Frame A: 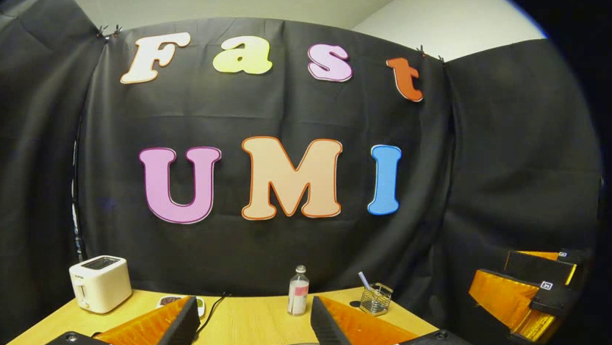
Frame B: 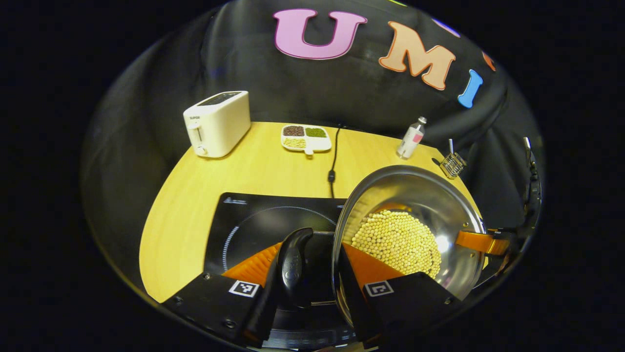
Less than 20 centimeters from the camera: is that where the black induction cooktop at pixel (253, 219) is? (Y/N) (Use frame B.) N
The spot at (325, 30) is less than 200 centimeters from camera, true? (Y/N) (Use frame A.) Y
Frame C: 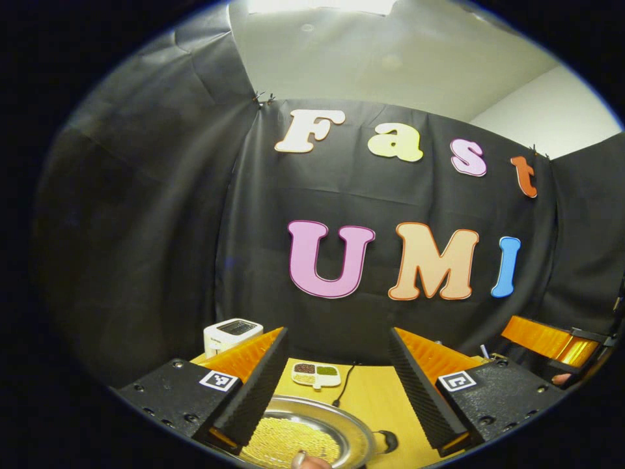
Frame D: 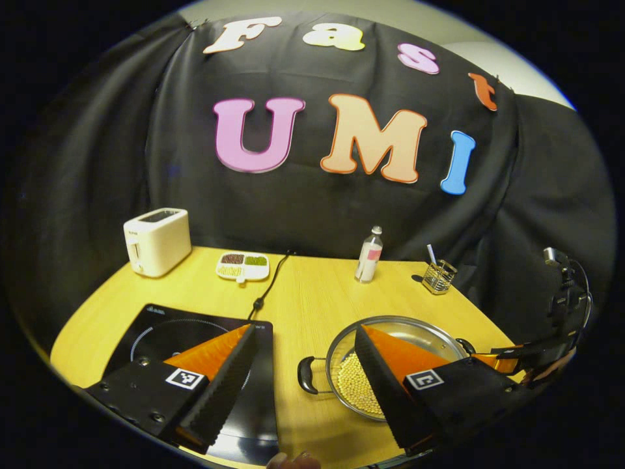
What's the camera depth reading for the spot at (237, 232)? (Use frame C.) 80.1 centimeters
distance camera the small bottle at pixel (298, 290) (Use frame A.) 59.5 centimeters
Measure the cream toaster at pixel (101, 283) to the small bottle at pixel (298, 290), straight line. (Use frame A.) 58.6 centimeters
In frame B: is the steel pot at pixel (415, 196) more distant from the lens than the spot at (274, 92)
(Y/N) N
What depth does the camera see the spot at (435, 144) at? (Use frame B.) 60.2 centimeters
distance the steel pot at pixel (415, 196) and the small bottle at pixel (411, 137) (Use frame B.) 34.7 centimeters
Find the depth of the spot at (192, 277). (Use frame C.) 68.5 centimeters
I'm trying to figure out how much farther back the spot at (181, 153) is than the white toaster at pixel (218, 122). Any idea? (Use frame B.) 17.5 centimeters
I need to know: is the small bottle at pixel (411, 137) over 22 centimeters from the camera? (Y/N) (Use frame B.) Y
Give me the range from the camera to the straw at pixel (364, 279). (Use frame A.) 65.6 centimeters
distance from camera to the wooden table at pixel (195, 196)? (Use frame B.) 29.5 centimeters
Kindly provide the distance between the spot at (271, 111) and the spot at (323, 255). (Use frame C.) 88.8 centimeters
